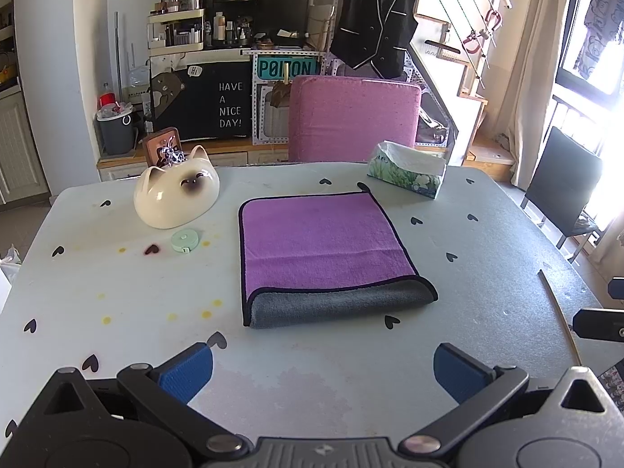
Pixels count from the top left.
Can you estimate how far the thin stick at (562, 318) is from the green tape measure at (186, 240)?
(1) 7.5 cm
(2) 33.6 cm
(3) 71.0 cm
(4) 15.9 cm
(3) 71.0 cm
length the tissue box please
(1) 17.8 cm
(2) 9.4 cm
(1) 17.8 cm
